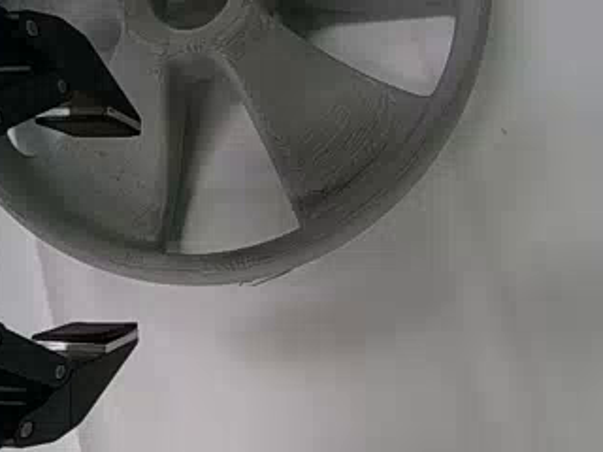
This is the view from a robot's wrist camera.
Work out how far the spot at pixel [358, 181] is from the camera's viewpoint.

around 196 millimeters

distance from camera to the spot at pixel [191, 189]?

around 243 millimeters

How far is it from the spot at pixel [12, 142] over to the spot at pixel [110, 296]?

around 101 millimeters

